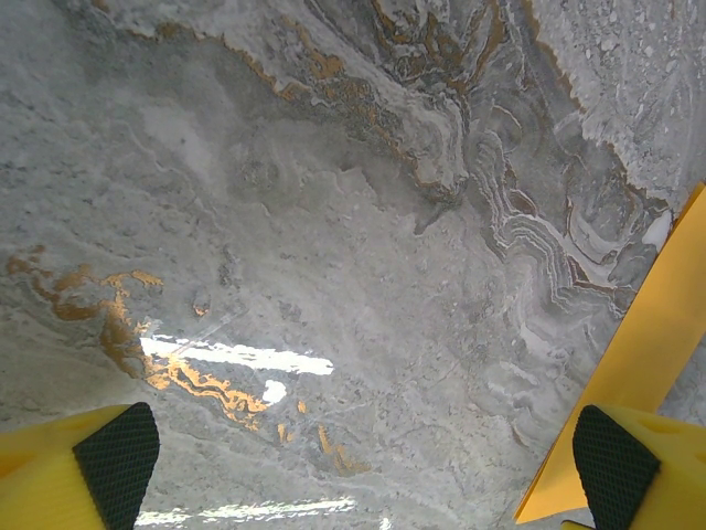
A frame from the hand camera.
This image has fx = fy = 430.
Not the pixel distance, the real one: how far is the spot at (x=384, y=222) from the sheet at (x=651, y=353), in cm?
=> 19.9
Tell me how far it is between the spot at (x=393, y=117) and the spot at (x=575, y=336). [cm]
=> 13.7
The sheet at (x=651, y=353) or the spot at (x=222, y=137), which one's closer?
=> spot at (x=222, y=137)
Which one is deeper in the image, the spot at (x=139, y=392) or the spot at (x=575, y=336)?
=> spot at (x=575, y=336)
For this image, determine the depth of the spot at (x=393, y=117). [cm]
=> 11.0
